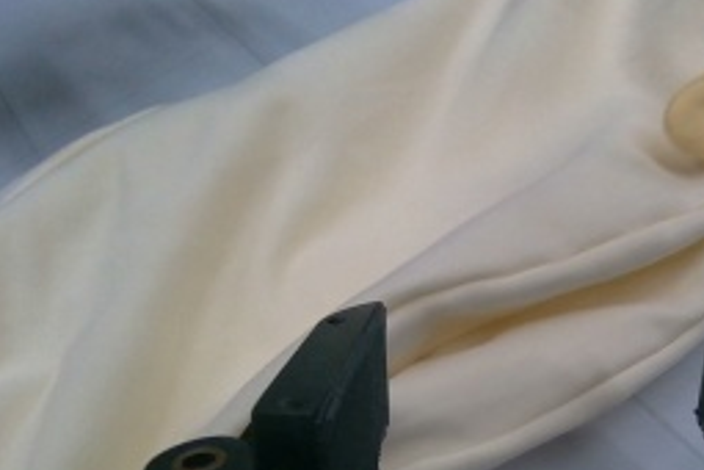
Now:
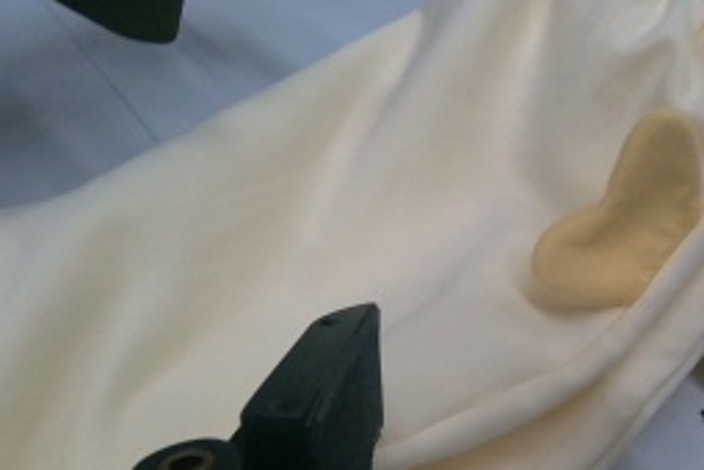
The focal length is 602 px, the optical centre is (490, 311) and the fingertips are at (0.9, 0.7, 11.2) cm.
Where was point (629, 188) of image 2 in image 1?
out of view
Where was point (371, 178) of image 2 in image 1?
[487, 83]
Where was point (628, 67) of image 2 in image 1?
out of view
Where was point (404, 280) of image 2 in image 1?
[528, 163]
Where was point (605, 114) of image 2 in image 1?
out of view
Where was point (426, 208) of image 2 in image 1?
[541, 106]
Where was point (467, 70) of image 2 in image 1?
out of view
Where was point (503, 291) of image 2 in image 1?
[633, 152]
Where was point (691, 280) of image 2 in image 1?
out of view
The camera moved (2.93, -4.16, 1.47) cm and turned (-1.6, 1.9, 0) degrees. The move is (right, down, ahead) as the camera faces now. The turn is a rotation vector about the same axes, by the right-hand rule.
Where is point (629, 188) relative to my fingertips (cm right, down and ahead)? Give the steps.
Match in image 1: out of view, so can't triangulate
Estimated depth ≈ 13.4 cm
Right of the camera = (x − centre x) × depth ÷ focal length = (629 − 490) × 13.4 ÷ 602 = 3.1 cm
Down from the camera = (y − centre y) × depth ÷ focal length = (188 − 311) × 13.4 ÷ 602 = -2.7 cm
From the fingertips = (right, down, depth) − fingertips = (3.1, -2.7, 13.4) − (0.9, 0.7, 11.2) = (2.2, -3.4, 2.2) cm
Between the fingers? no
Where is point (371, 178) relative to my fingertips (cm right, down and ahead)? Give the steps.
Match in image 1: (487, 83)
Lens distortion: small
Corrected for the turn = (487, 83) rotated by (1.6, -1.9, 0) degrees = (467, 63)
Parallax in y = 63 − 178 = -115 px
Pixels from centre = 63 − 311 = -248 px
Depth = (focal length × move down − pixels from centre × move ahead) ÷ parallax = (602 × (-4.16) − (-248) × 1.47) ÷ (-115) = (-2504.32 − (-364.56)) ÷ (-115) = -2139.76 ÷ (-115) = 18.6 cm
Right of the camera = (x − centre x) × depth ÷ focal length = (371 − 490) × 18.6 ÷ 602 = -3.7 cm
Down from the camera = (y − centre y) × depth ÷ focal length = (178 − 311) × 18.6 ÷ 602 = -4.1 cm
From the fingertips = (right, down, depth) − fingertips = (-3.7, -4.1, 18.6) − (0.9, 0.7, 11.2) = (-4.6, -4.8, 7.4) cm
Between the fingers? no
